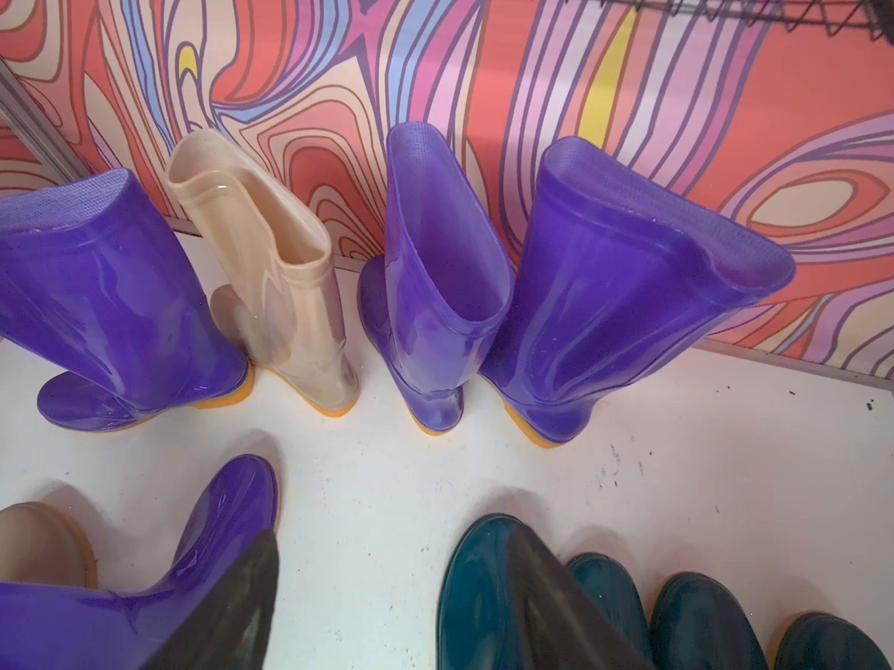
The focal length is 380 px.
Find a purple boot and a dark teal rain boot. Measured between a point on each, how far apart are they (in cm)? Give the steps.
Purple boot: at (637, 269), depth ≈ 24.2 cm
Dark teal rain boot: at (701, 629), depth ≈ 30.3 cm
Difference across the image ≈ 27.6 cm
Depth difference = 30.3 - 24.2 = 6.1 cm
Total distance = √(difference across the image² + depth difference²) = √(27.6² + 6.1²) = 28.3 cm
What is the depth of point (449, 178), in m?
0.247
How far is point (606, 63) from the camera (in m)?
0.322
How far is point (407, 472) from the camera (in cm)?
41.9
